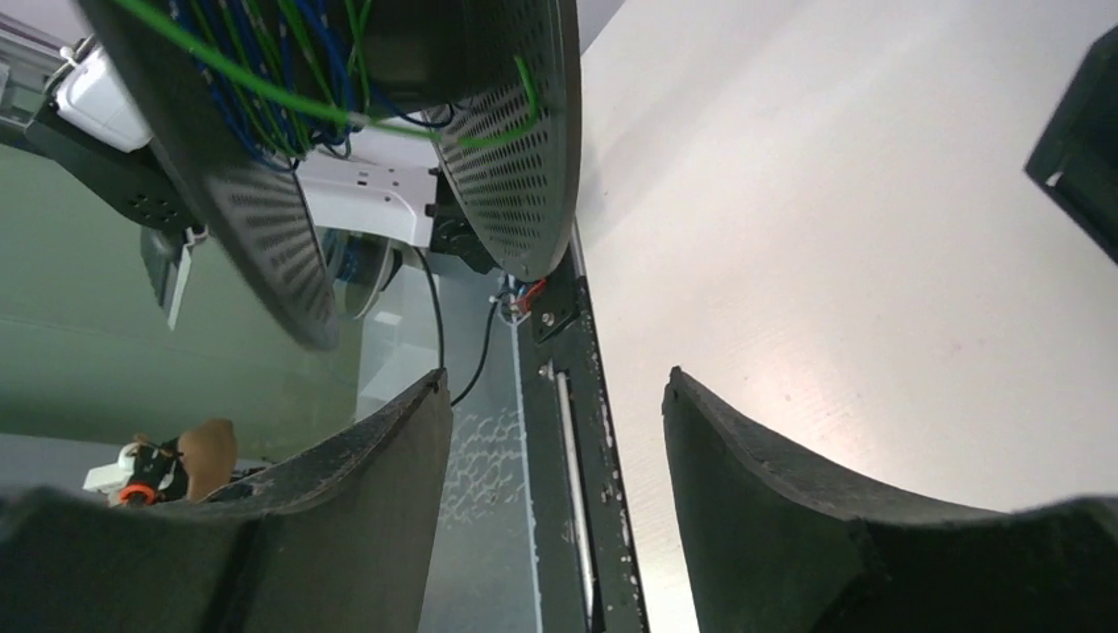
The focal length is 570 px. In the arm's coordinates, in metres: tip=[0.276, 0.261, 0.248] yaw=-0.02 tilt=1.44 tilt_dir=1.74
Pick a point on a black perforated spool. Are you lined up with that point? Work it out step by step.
Black perforated spool: pixel (502, 174)
Spot straight below the gripper: (557, 381)
Error right in the image ≈ -0.001 m
Error up in the image ≈ 0.059 m
Image right, in the arm's axes = (cos(yaw), sin(yaw)) = (cos(-0.02), sin(-0.02)) = (1.000, -0.020)
Image up, in the arm's axes = (-sin(yaw), cos(yaw)) = (0.020, 1.000)
Move = error right × image right + error up × image up = -0.001 × (1.000, -0.020) + 0.059 × (0.020, 1.000) = (0.000, 0.059) m
New position = tip + move = (0.276, 0.261) + (0.000, 0.059) = (0.276, 0.320) m
Distance to move = √(0.000² + 0.059²) = 0.059 m
Lined up (within 0.02 m)? 0.059 ≥ 0.02, so no
